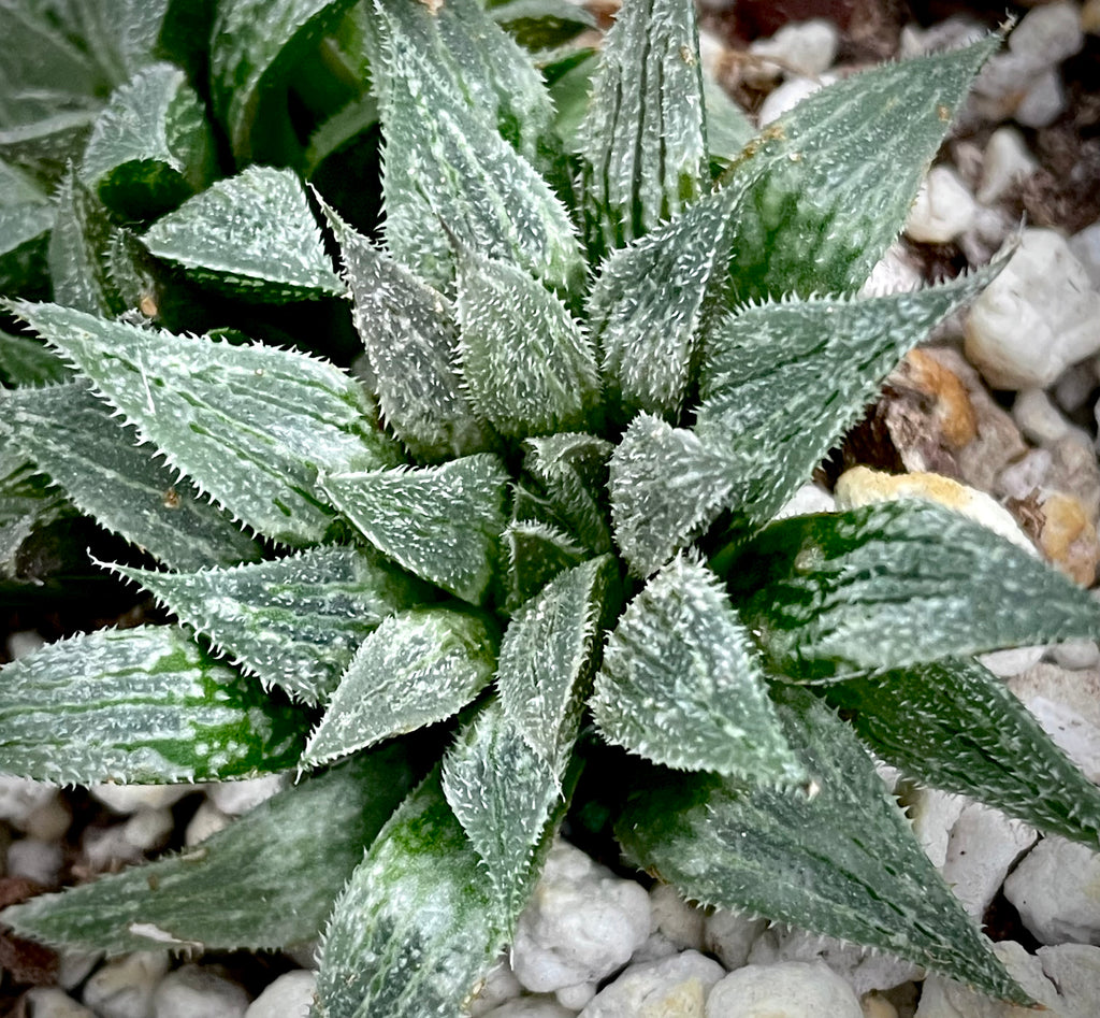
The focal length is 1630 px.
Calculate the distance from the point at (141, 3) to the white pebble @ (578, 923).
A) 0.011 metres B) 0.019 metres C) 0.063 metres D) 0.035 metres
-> C)
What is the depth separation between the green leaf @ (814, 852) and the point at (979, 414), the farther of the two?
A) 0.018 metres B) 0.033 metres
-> B)
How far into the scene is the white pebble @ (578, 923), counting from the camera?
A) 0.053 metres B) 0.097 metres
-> B)
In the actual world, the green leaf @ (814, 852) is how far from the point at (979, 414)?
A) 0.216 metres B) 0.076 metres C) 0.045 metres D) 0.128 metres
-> C)
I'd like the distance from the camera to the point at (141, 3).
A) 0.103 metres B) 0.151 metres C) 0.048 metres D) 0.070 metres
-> A)
